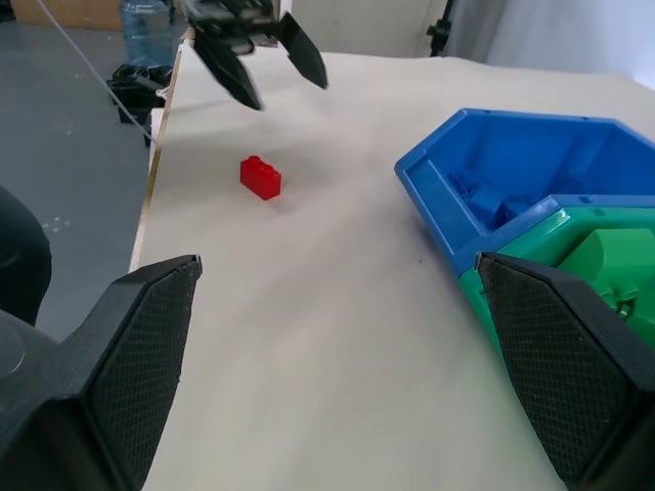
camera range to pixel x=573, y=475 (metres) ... 0.066
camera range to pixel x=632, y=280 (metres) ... 0.200
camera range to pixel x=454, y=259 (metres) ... 0.232
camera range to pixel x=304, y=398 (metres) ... 0.192
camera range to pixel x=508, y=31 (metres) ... 1.116
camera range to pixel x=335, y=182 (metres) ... 0.338
